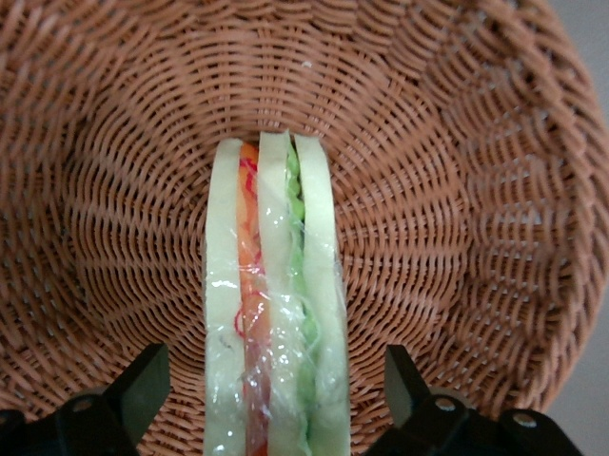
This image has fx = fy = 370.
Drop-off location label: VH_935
For this photo, is the spot at pixel <335, 108> or the sandwich at <274, 313> closer to the camera? Answer: sandwich at <274, 313>
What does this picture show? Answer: A plastic-wrapped sandwich with orange-red and green fillings lies in a round brown woven basket, with two black gripper fingers at the bottom edge.
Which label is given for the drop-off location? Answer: VH_935
